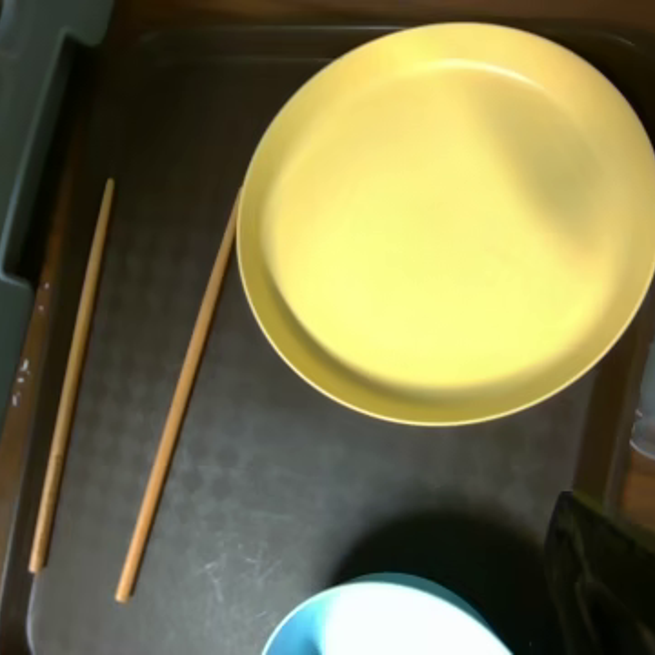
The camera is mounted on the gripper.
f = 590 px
The forward offset of the round yellow plate near (448,210) from the gripper's fingertips along the gripper's axis is 21 centimetres.
In the wrist camera view, aligning the jaws with the blue bowl near (388,612) takes a move of 6 centimetres right and 16 centimetres down.
The thin wooden chopstick near (68,393) sits 28 centimetres from the gripper's fingertips.
The left/right gap between the gripper fingers and the round yellow plate near (448,210) measures 10 centimetres right.
